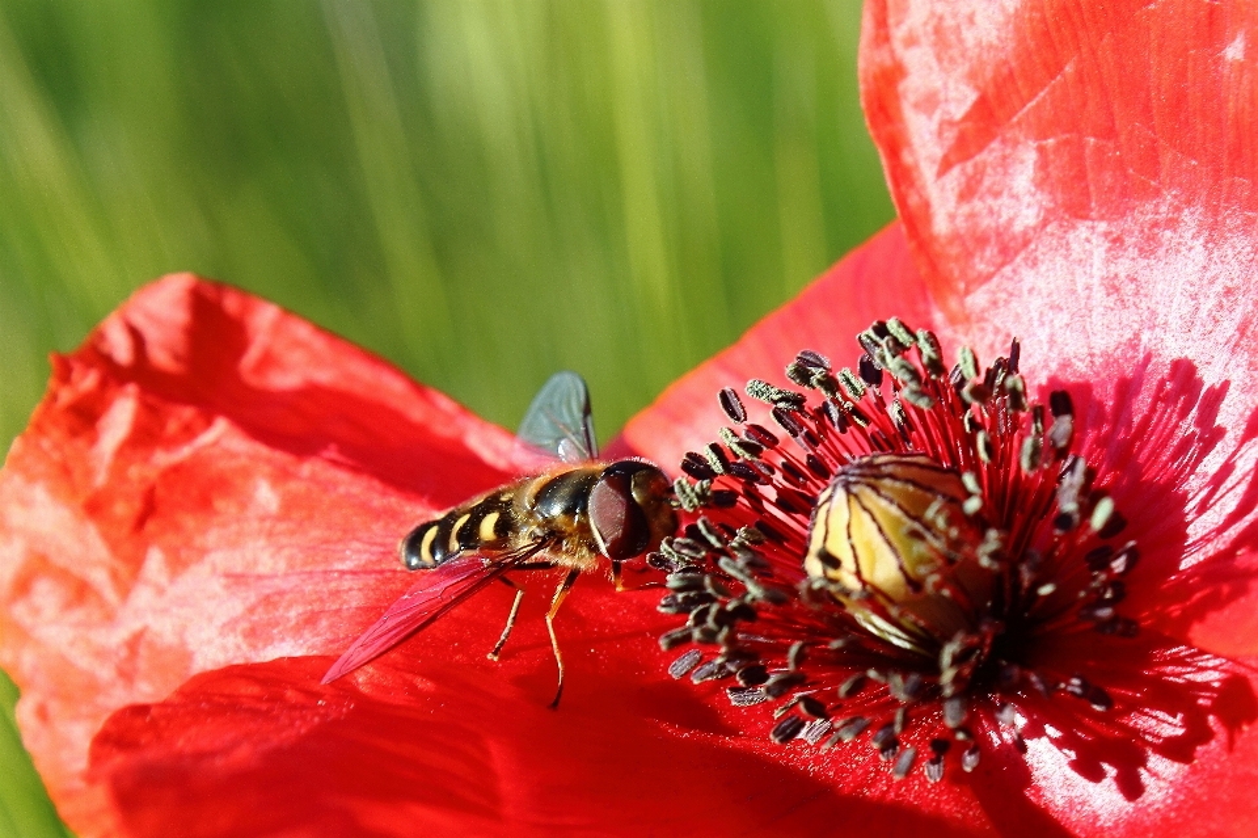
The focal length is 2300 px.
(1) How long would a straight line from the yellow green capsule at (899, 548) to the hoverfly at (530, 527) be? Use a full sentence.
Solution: The vector from the yellow green capsule at (899, 548) to the hoverfly at (530, 527) has a length of 0.6 inches.
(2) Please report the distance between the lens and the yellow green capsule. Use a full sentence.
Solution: By my estimate, the yellow green capsule is 3.2 inches from the camera.
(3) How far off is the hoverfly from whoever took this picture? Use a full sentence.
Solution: The picture puts the hoverfly at a depth of 3.5 inches.
